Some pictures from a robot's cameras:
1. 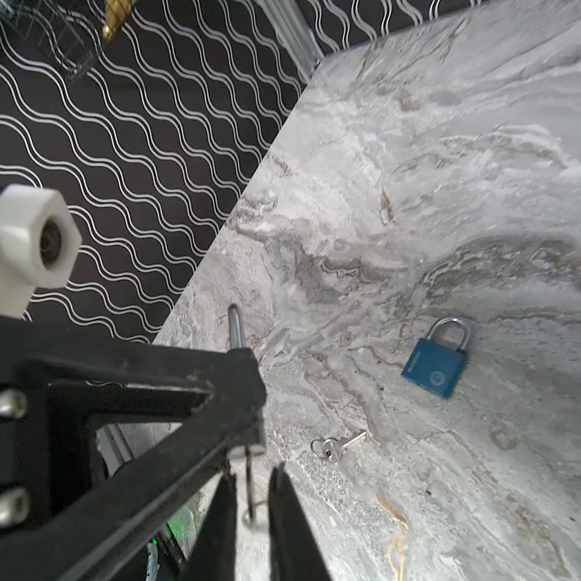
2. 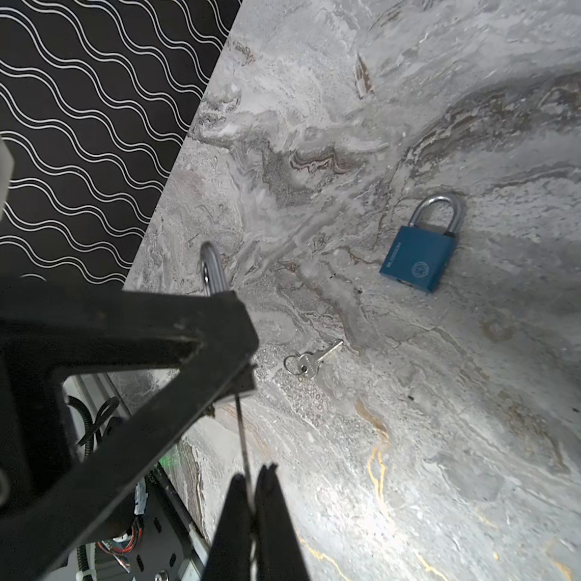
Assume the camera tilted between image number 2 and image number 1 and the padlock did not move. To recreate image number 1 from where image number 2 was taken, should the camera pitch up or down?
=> up
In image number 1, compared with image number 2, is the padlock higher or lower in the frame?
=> lower
